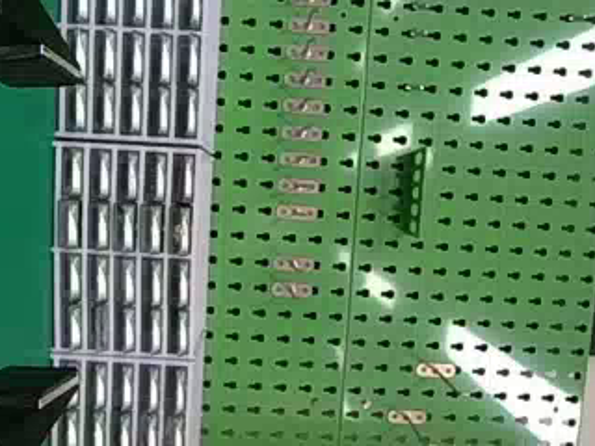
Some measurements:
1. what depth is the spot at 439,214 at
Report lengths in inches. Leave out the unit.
31
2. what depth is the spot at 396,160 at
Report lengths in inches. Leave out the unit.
31
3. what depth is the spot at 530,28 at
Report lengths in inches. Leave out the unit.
31
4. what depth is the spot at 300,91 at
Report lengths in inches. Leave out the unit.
30
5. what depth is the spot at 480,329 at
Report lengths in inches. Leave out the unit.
32
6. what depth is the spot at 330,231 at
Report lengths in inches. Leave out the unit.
31
